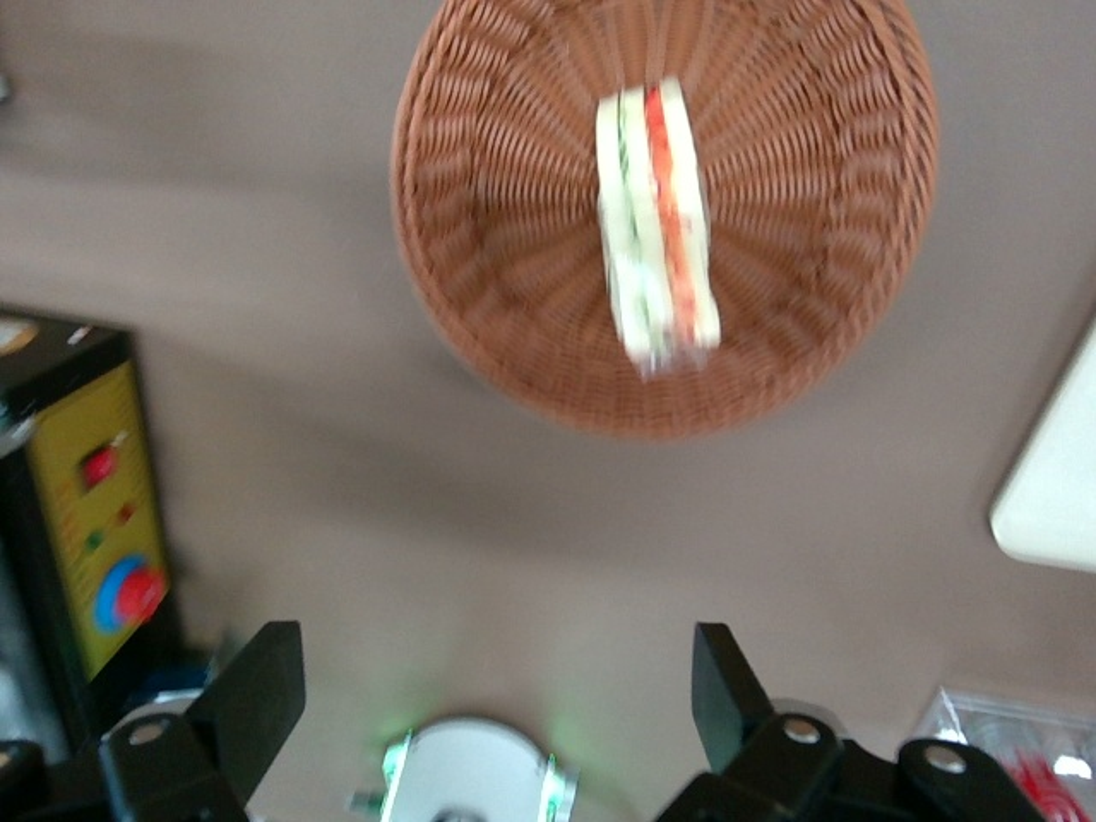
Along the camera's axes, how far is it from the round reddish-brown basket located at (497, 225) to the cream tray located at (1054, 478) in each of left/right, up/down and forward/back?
right 39.3 centimeters; down 16.6 centimeters; forward 4.8 centimeters
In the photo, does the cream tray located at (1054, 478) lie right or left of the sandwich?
right
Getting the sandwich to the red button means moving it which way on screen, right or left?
left
